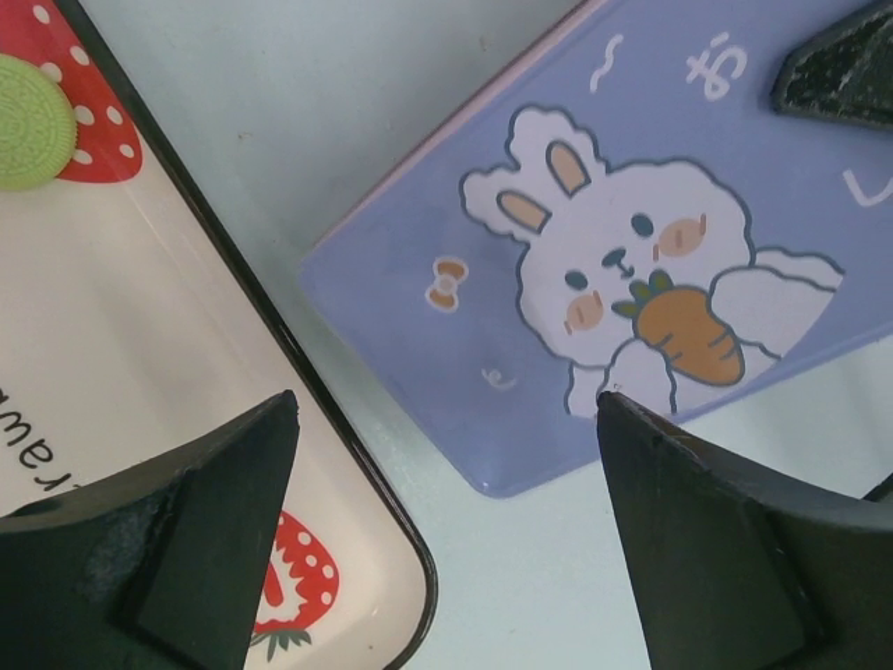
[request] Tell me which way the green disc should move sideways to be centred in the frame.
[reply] Right
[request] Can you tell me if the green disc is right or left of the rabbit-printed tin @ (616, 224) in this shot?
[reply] Left
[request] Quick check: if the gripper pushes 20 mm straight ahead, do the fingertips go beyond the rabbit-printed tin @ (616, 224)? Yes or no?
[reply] No
